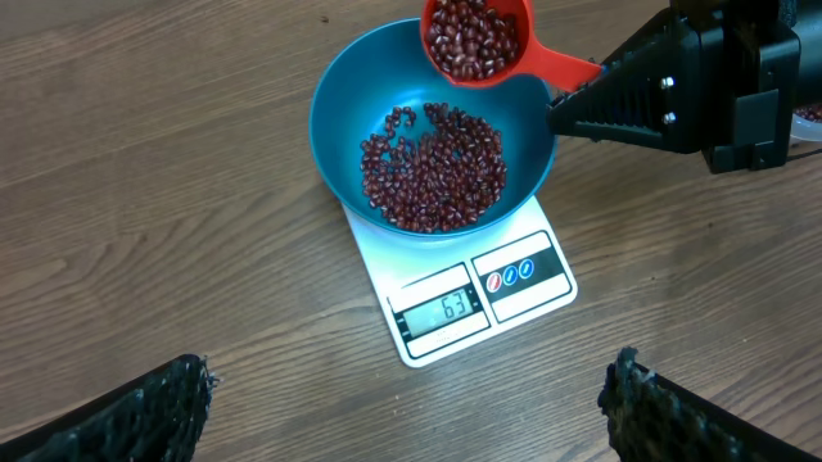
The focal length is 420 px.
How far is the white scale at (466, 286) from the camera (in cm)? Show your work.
Physical size ≈ 15.1 cm
Edge pixels: (375, 289), (547, 222)
Size in pixels = √((547 − 375)² + (289 − 222)²) = 185 px
Distance = focal length × physical size ÷ size in pixels = 420 × 15.1 ÷ 185 = 34.3 cm
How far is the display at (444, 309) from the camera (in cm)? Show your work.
Physical size ≈ 5.1 cm
Edge pixels: (408, 325), (468, 299)
Size in pixels = √((468 − 408)² + (325 − 299)²) = 65 px
Distance = focal length × physical size ÷ size in pixels = 420 × 5.1 ÷ 65 = 33.0 cm
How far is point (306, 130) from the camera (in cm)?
39.4
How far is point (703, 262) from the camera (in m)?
0.36
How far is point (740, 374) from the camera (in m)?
0.33
